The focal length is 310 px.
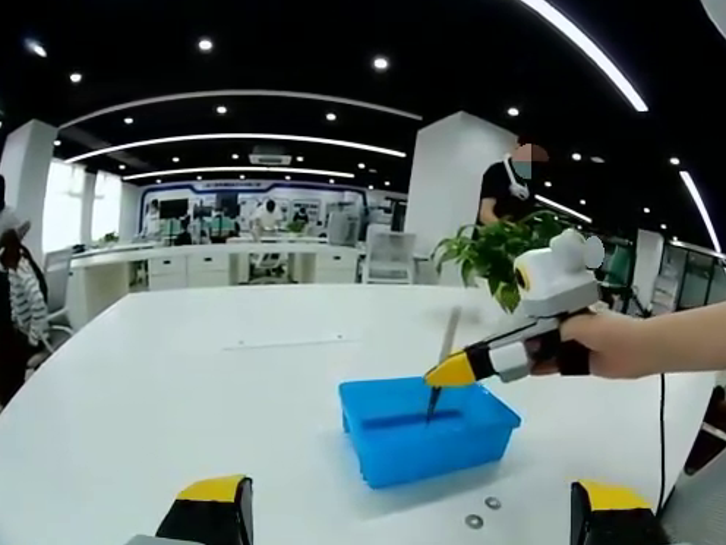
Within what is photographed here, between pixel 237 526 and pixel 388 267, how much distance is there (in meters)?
2.988

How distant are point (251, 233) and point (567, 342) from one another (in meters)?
5.109

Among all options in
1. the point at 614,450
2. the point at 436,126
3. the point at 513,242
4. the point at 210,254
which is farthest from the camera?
the point at 436,126

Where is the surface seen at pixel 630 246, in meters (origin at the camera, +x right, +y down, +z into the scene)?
(1.653, -0.266, 1.428)

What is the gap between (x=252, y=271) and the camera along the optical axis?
4.563 metres

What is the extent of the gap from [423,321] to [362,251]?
8.131 ft

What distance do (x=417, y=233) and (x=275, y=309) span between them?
299.4 cm

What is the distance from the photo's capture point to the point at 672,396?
0.365 meters

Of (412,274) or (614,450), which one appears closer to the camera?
(614,450)

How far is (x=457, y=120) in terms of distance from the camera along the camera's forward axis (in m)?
3.078

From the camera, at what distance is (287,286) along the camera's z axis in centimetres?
110.7

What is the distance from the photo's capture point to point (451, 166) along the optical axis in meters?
3.105

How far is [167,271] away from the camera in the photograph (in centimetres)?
227.7

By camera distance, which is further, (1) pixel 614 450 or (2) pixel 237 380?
(2) pixel 237 380

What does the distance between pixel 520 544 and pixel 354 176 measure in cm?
554.8

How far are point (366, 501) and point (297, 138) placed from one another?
5046mm

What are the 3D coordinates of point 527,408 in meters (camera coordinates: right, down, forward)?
(0.238, 0.192, 0.371)

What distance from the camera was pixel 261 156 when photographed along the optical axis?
5.055 meters

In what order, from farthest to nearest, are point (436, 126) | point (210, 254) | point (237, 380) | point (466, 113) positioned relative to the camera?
1. point (436, 126)
2. point (466, 113)
3. point (210, 254)
4. point (237, 380)

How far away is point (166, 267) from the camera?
2266 mm

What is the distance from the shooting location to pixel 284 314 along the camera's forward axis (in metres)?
0.759

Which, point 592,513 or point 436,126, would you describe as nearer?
point 592,513

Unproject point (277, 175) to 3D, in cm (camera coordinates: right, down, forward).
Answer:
(-155.5, -177.2, 522.5)
